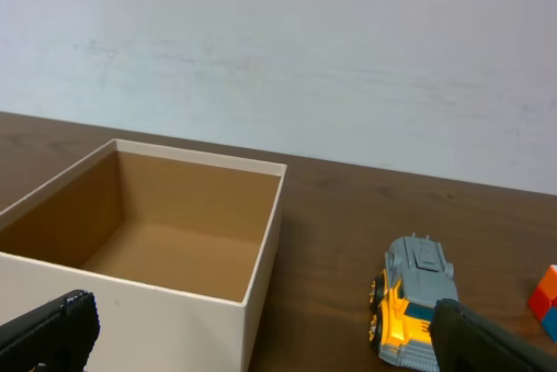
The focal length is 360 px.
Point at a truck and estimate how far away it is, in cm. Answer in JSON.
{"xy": [412, 293], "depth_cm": 26.1}
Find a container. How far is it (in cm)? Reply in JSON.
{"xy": [112, 316], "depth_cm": 21.2}
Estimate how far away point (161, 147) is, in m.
0.36
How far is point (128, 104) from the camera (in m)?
0.64
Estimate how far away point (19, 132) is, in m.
0.61
